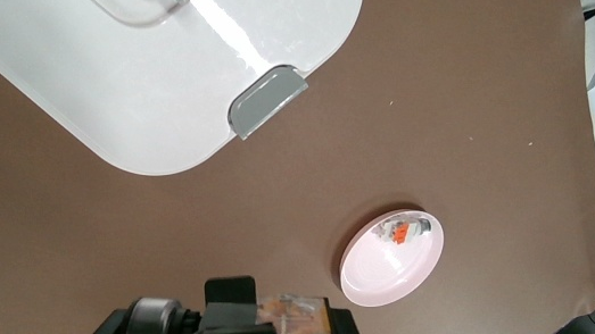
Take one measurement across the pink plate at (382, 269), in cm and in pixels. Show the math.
True size ~ 18.2 cm
Edge pixels: (349, 298), (432, 216)
Size in pixels = sqrt((432 - 349)**2 + (298 - 216)**2) = 117 px
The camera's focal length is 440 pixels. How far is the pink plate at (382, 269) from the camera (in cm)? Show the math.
Distance = focal length * true size / size in pixels = 440 * 18.2 / 117 = 68.4 cm
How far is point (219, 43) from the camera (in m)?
0.300
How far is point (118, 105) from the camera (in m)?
0.297
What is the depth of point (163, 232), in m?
0.541
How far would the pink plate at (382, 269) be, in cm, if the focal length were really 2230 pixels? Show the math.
Distance = focal length * true size / size in pixels = 2230 * 18.2 / 117 = 346.9 cm
